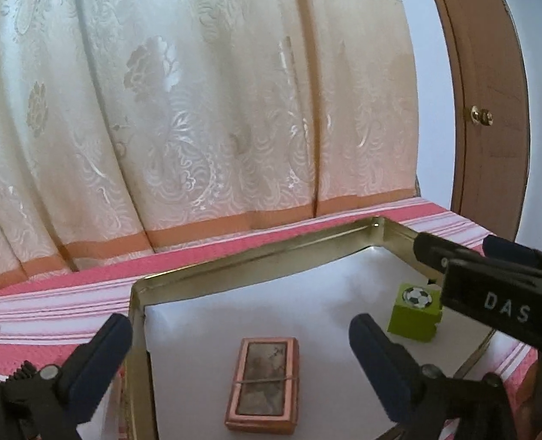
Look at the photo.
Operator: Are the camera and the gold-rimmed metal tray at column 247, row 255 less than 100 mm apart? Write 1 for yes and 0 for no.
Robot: 0
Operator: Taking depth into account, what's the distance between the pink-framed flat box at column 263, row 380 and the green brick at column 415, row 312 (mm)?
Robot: 124
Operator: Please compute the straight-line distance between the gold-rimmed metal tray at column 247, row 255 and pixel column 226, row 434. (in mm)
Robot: 171
